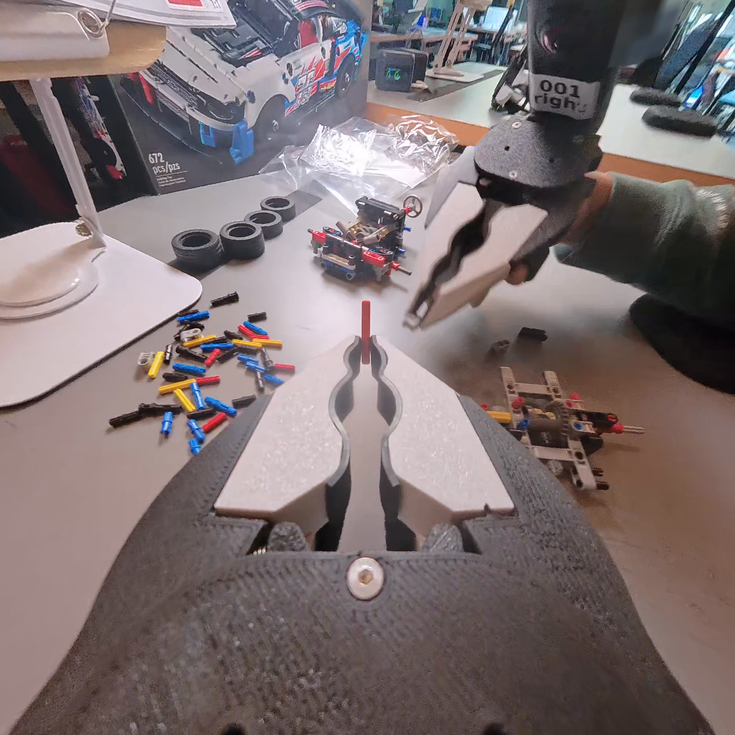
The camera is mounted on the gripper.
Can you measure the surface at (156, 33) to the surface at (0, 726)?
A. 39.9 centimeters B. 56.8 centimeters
A
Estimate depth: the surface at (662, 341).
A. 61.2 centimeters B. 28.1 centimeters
B
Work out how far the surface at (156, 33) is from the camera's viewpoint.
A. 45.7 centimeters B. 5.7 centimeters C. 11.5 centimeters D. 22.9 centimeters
D
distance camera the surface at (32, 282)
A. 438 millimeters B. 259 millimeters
B
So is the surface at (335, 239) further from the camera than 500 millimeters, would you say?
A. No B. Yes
A
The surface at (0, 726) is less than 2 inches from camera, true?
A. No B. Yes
A
